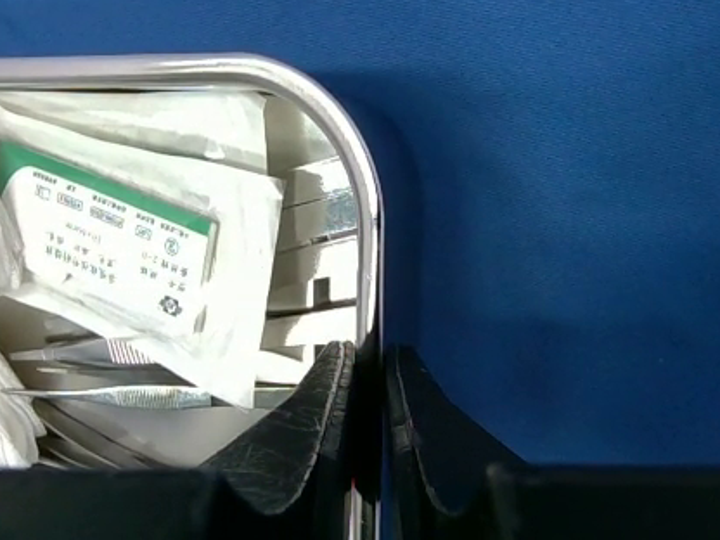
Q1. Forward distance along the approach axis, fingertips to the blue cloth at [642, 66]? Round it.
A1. 3 cm ahead.

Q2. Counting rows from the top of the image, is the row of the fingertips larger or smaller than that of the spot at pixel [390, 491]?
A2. The row number is smaller for the fingertips.

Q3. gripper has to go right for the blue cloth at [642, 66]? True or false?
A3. true

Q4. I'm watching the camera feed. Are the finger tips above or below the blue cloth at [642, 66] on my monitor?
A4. In the picture, the finger tips are below the blue cloth at [642, 66].

